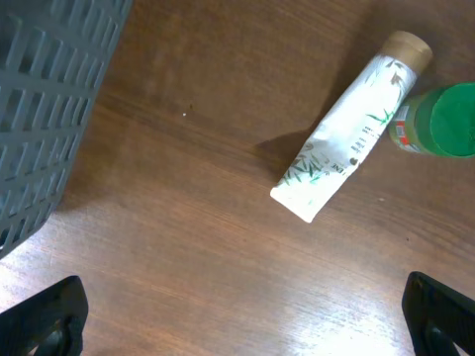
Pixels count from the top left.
The distance from the fingertips to the grey basket @ x=21, y=50 is 182 mm.
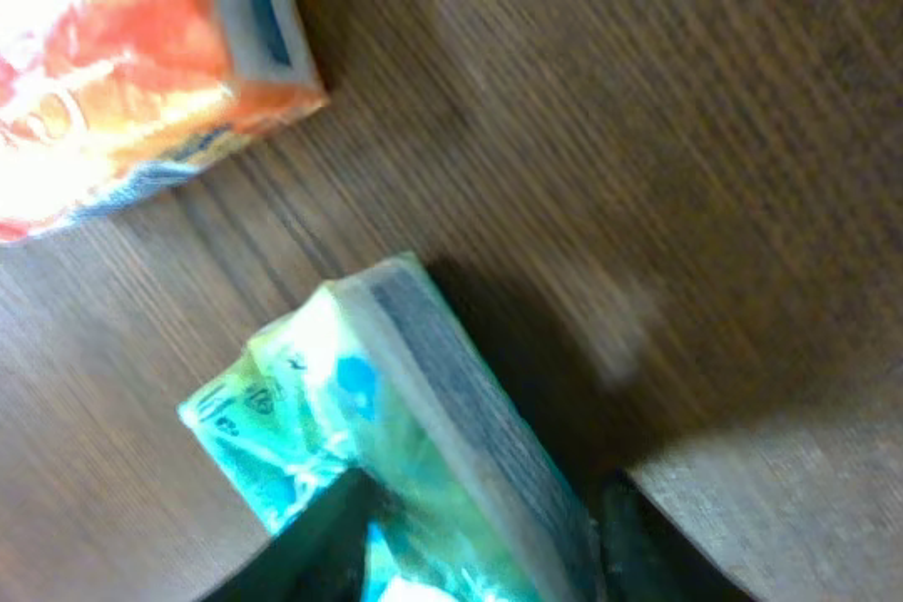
The distance from the fingertips to the packet @ x=111, y=92 is 87 mm.
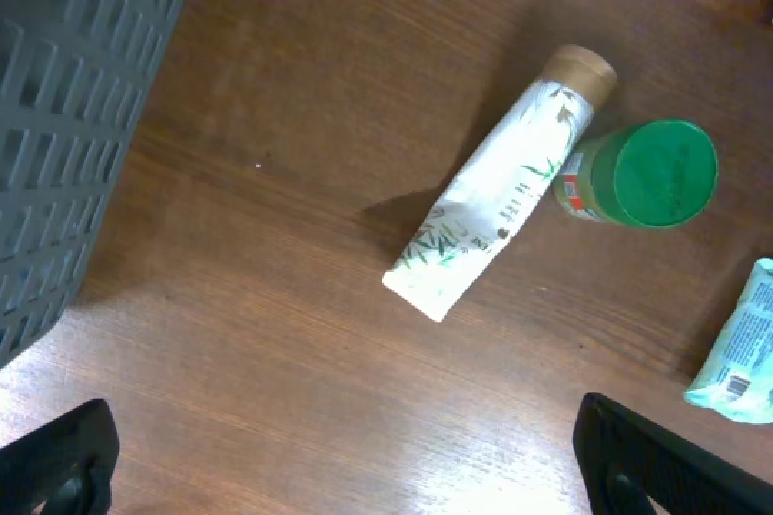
The distance from the fingertips to the grey basket @ x=22, y=76 is 182 mm.
